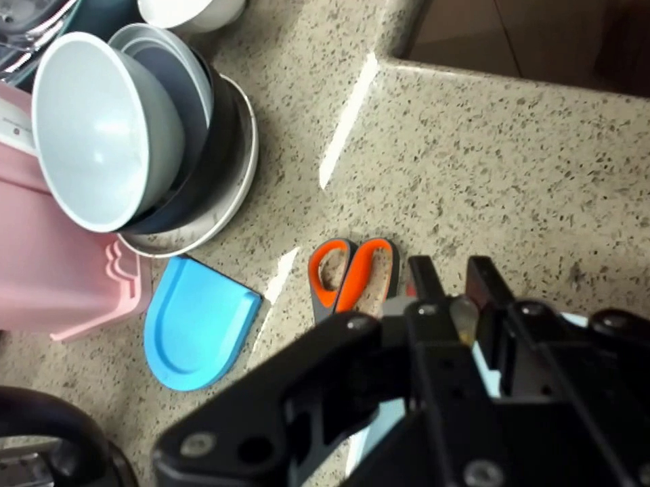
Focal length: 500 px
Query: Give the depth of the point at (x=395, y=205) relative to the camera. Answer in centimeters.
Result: 36.8
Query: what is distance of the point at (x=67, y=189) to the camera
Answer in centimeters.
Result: 42.8
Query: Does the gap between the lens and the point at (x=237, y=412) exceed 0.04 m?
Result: yes
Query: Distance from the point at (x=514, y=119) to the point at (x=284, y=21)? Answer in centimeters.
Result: 25.3
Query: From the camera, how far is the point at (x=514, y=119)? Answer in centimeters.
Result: 33.5
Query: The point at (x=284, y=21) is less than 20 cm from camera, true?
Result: no
